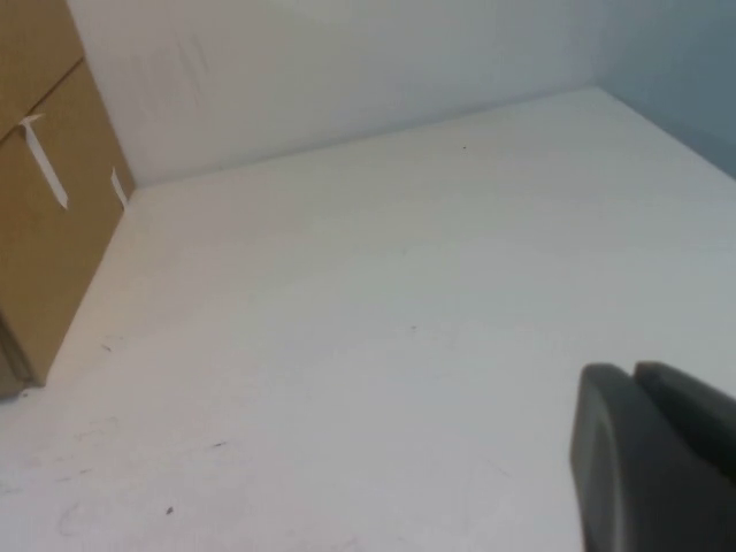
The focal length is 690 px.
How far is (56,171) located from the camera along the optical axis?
565 millimetres

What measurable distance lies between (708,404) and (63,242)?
1.777 feet

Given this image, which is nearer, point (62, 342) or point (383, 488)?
point (383, 488)

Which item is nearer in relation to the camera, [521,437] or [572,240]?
[521,437]

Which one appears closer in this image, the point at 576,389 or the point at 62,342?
the point at 576,389

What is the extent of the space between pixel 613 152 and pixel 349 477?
16.83 inches

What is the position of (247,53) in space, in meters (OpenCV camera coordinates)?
(-0.114, -0.237, 0.718)

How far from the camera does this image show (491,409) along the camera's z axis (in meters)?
0.38

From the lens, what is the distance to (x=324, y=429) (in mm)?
391

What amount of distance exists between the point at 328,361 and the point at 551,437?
0.15m

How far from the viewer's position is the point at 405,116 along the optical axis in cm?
78.1

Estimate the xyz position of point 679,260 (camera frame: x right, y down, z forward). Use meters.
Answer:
(0.216, -0.016, 0.473)

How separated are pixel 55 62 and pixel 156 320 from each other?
0.26 metres

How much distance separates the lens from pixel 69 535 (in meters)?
0.36

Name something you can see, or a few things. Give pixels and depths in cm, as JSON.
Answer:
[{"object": "boxes", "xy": [63, 219], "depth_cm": 56.2}]

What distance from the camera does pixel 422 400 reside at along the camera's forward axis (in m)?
0.40

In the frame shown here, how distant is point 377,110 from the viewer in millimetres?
774

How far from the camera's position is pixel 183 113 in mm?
744
